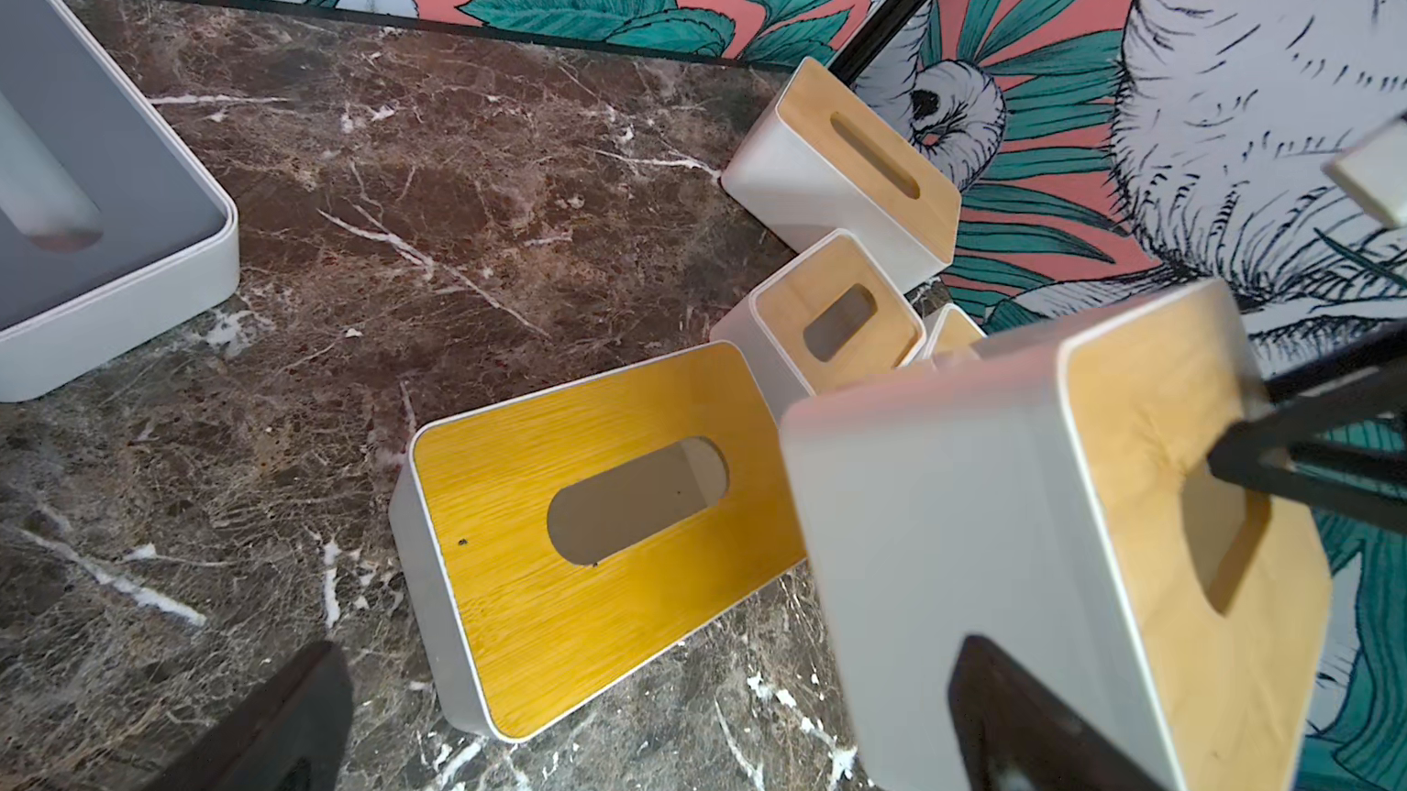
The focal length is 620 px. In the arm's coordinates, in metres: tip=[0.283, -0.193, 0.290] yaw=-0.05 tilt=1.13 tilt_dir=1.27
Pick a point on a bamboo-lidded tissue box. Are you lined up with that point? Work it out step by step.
Bamboo-lidded tissue box: at (589, 507)
Going straight down, the gripper lands at: (383, 740)
Error right in the image ~ 0.060 m
Error up in the image ~ 0.085 m
Image right, in the arm's axes = (cos(yaw), sin(yaw)) = (cos(-0.05), sin(-0.05)) = (0.999, -0.050)
Image up, in the arm's axes = (-sin(yaw), cos(yaw)) = (0.050, 0.999)
Move = error right * image right + error up * image up = 0.060 * (0.999, -0.050) + 0.085 * (0.050, 0.999) = (0.064, 0.082) m
Goal = tip + move = (0.283, -0.193) + (0.064, 0.082) = (0.347, -0.111) m
Distance to move = sqrt(0.064**2 + 0.082**2) = 0.104 m
Lined up (within 0.02 m)? 0.104 >= 0.02, so no
